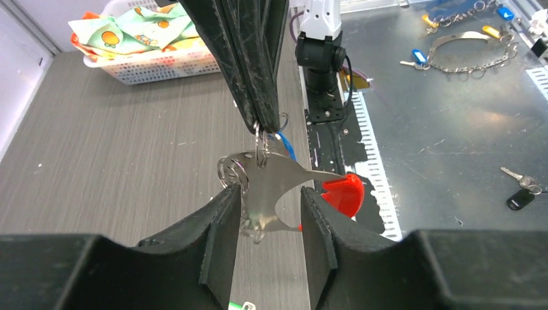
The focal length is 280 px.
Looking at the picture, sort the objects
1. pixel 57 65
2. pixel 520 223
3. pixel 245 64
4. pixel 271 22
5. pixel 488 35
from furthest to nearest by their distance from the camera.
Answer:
pixel 57 65
pixel 488 35
pixel 520 223
pixel 271 22
pixel 245 64

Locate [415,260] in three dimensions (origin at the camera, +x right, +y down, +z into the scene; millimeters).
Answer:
(18, 13, 36)

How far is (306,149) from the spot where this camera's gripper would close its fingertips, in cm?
40.6

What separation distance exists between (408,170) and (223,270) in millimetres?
474

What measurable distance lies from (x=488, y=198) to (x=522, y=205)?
4.5 cm

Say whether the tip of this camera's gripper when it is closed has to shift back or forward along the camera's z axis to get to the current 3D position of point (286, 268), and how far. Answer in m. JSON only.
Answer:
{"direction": "forward", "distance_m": 0.294}

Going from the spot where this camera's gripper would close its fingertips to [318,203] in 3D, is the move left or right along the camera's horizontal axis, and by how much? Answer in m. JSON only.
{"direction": "right", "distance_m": 0.020}

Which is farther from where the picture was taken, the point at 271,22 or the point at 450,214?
the point at 450,214

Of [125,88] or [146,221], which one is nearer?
[146,221]

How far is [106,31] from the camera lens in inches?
24.95

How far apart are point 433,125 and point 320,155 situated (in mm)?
226

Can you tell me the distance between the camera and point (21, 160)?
631 millimetres

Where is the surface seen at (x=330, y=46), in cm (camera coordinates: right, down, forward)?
(9.9, -19.2, 48.5)

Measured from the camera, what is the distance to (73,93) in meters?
0.72

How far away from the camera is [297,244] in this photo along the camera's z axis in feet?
1.51

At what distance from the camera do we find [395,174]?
1.630 feet

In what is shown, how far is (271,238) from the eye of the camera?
0.47 m

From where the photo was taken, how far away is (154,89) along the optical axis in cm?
69.1

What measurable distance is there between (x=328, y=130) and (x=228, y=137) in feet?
0.68

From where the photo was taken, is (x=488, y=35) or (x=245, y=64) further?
(x=488, y=35)

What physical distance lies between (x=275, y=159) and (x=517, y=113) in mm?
604

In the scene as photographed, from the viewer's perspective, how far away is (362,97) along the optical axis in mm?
593

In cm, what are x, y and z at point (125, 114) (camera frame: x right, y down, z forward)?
(-35.2, -10.0, 66.0)

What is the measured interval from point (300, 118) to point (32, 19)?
0.80 m

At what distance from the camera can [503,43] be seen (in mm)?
614

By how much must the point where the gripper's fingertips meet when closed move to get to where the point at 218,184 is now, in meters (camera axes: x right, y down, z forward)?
(-0.104, 0.035, 0.386)

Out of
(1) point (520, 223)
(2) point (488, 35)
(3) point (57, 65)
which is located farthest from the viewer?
(3) point (57, 65)
